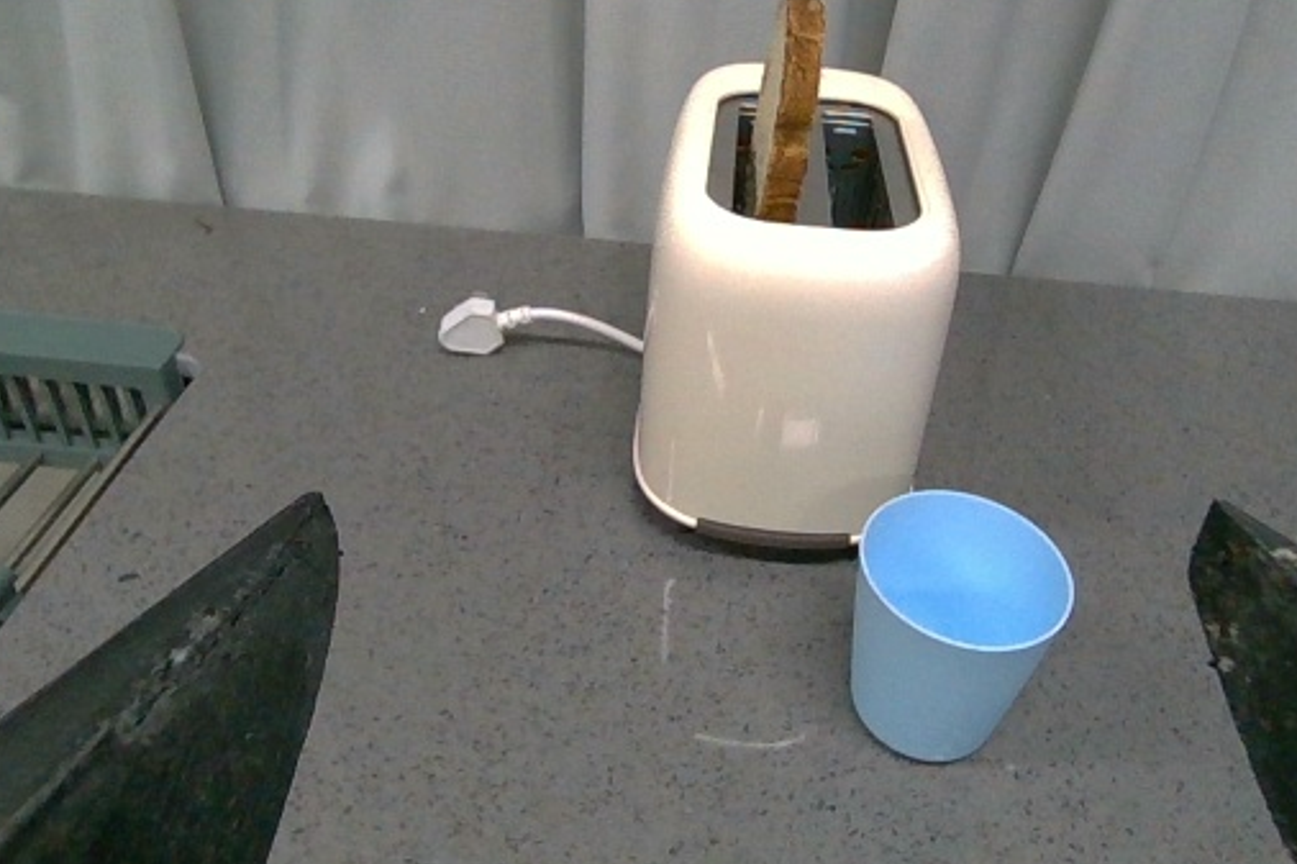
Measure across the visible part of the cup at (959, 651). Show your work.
Actual size ≈ 10.1 cm
Edges: (950, 760), (972, 497)
Size in pixels = √((972 - 950)² + (760 - 497)²) = 264 px
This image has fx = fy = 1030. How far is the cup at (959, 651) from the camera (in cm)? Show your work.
Distance = focal length × actual size / size in pixels = 1030 × 10.1 / 264 = 39.4 cm
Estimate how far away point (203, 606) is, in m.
0.08
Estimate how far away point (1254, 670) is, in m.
0.09
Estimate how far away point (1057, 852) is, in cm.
37.5
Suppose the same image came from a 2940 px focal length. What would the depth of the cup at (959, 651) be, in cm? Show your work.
Distance = focal length × actual size / size in pixels = 2940 × 10.1 / 264 = 112.5 cm
